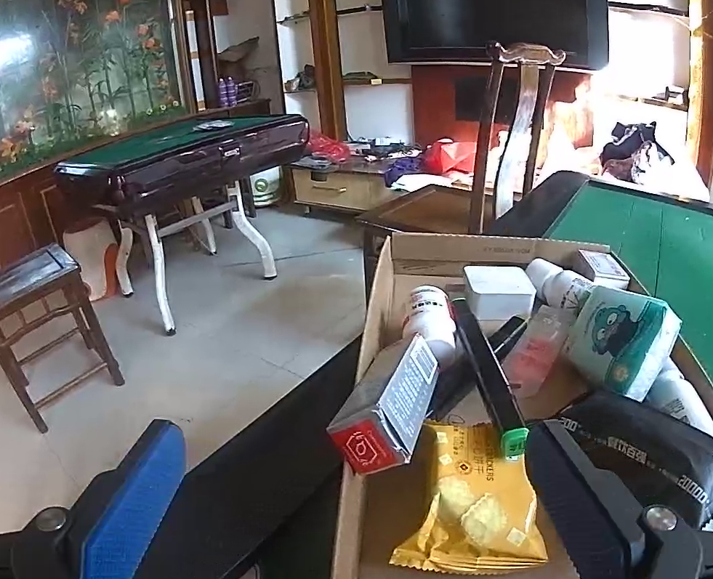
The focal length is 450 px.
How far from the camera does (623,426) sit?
176 mm

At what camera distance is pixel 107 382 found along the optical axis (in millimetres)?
1492

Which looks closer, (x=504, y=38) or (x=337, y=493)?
(x=337, y=493)

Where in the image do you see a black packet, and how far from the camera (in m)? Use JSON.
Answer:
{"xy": [649, 457], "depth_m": 0.155}

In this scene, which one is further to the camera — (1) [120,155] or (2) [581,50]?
(2) [581,50]

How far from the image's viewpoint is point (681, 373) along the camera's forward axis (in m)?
0.225

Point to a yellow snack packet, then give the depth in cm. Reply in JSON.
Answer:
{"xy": [467, 511], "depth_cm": 16.2}

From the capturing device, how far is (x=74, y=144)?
2.283 m

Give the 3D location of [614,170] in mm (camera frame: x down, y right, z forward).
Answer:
(-543, 1162, 1727)

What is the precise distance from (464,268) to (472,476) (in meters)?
0.225

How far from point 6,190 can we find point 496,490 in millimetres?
2754

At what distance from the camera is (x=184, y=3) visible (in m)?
2.578

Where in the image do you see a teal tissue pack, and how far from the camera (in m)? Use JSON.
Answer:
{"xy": [620, 341], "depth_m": 0.218}

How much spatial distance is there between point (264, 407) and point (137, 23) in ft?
8.759

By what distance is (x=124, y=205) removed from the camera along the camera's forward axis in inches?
50.29

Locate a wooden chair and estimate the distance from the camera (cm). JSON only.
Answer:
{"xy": [511, 137], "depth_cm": 105.9}

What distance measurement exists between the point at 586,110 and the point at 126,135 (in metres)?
2.735

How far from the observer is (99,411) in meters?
1.359

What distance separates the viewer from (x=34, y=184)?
6.716 ft

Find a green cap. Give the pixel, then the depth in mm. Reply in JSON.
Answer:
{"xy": [514, 442], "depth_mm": 177}

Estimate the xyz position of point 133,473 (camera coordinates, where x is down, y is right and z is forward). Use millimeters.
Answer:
(39, -47, 80)

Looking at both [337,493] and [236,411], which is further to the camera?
[236,411]
